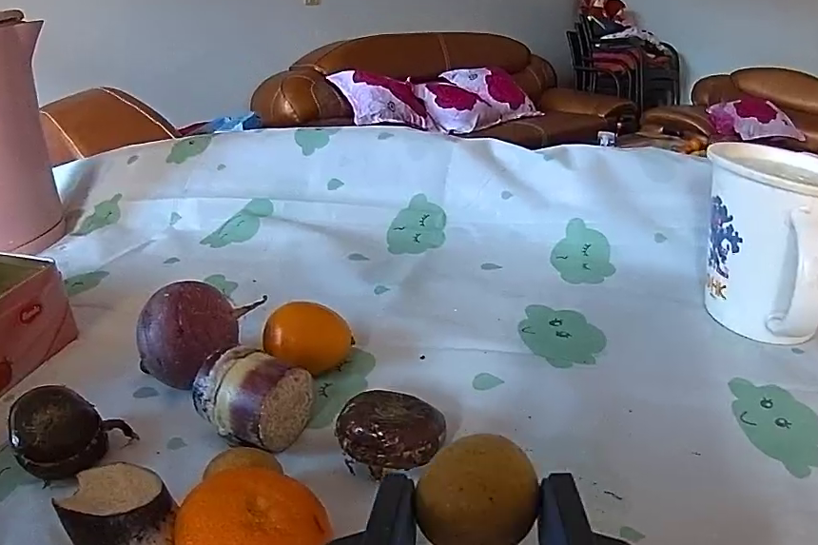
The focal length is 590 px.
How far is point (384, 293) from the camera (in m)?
0.333
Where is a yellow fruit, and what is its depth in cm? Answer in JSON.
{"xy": [309, 335], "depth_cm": 25.4}
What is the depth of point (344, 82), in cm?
244.2
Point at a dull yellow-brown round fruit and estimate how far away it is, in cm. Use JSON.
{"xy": [477, 494], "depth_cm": 11.0}
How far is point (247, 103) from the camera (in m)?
2.562
